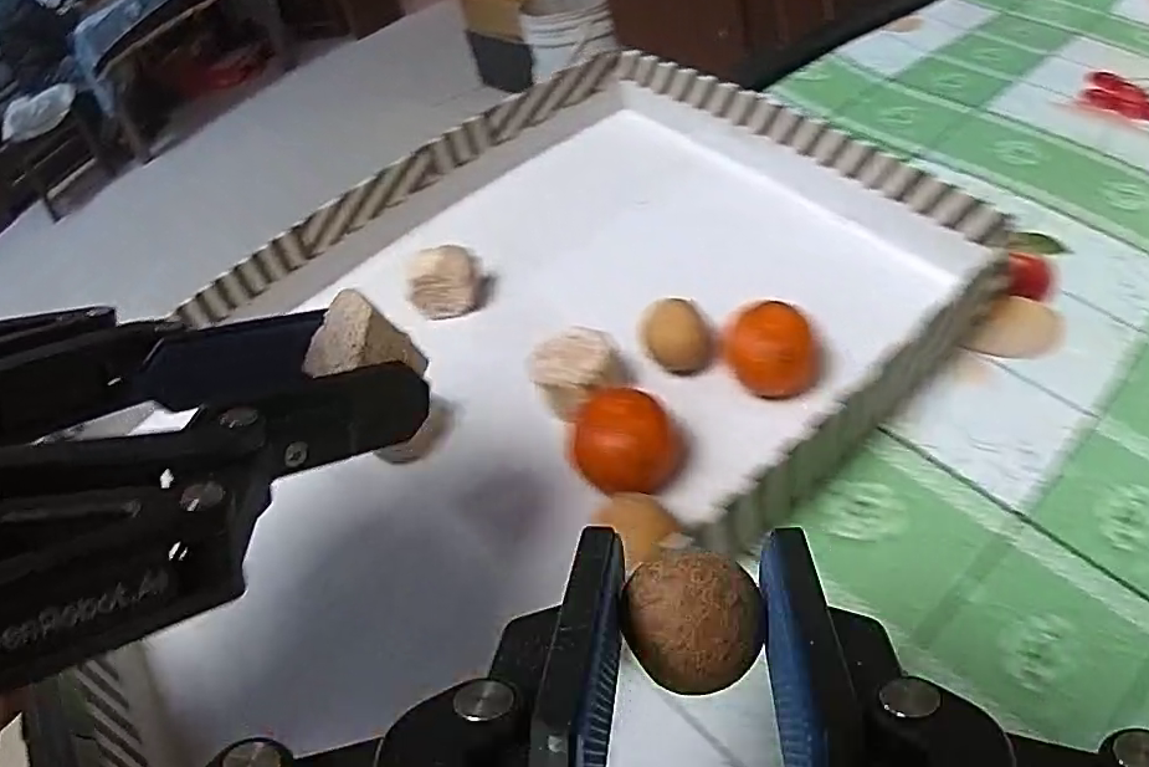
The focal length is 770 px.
<question>How far does the brighter orange at pixel 770,348 lie from the point of view of this shot? A rough figure will do. Reply in plain English.</question>
<answer>Its depth is about 239 mm.</answer>
<question>what is distance of the round brown fruit at pixel 694,618 to the camera
A rough figure will do. Reply in plain English.</question>
<answer>I'd say 106 mm.</answer>
<question>How wide must the gripper open to fit around the brighter orange at pixel 770,348? A rough figure will do. Reply in plain English.</question>
<answer>29 mm wide.</answer>
